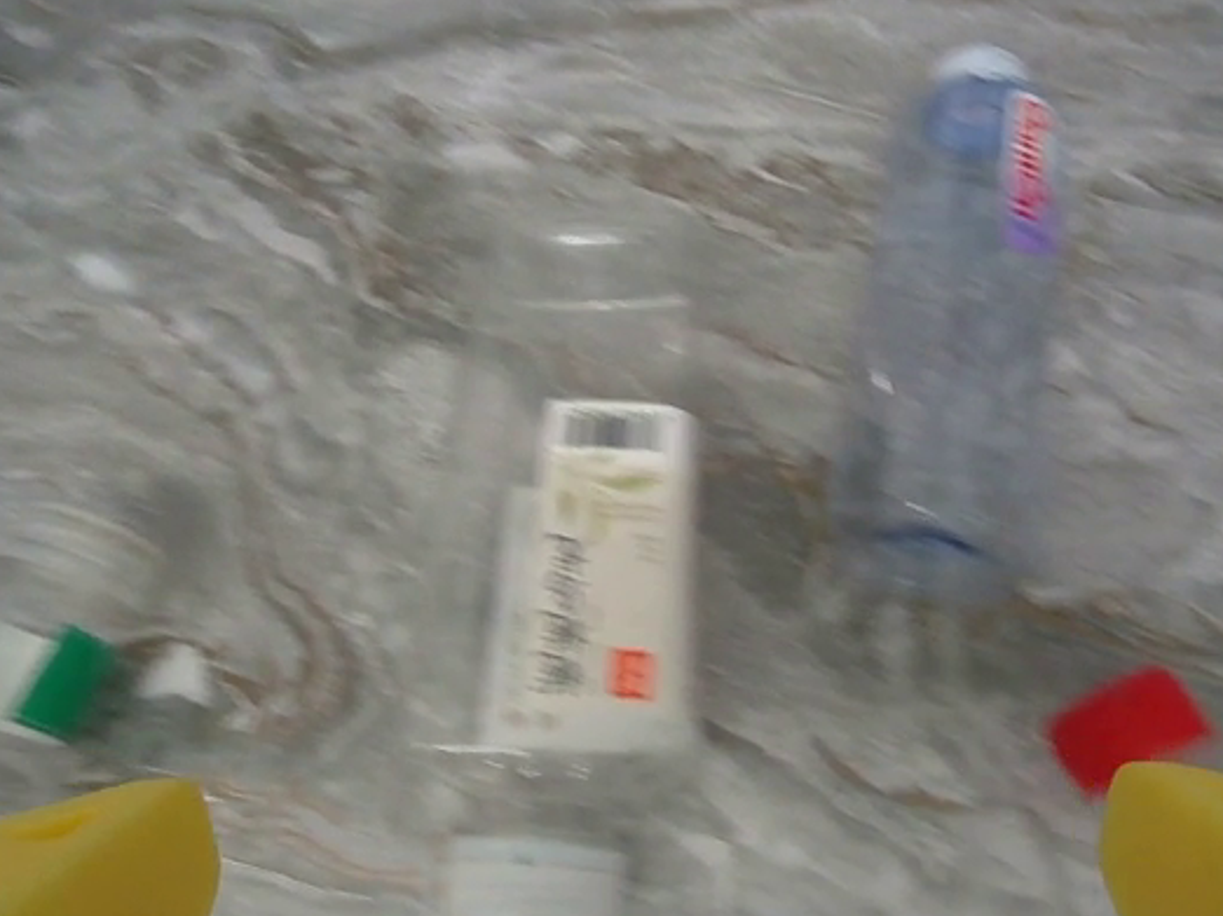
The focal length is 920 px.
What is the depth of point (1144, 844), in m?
0.086
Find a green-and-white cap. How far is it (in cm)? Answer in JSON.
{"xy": [24, 682], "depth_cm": 23.1}
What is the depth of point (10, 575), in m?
0.243
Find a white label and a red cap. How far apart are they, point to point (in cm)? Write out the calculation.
White label: at (600, 586), depth ≈ 21.5 cm
Red cap: at (1130, 727), depth ≈ 19.9 cm
Difference in the image plane ≈ 12.1 cm
Depth difference = 21.5 − 19.9 = 1.6 cm
Distance = √(difference in the image plane² + depth difference²) = √(12.1² + 1.6²) = 12.2 cm
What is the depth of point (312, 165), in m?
0.370
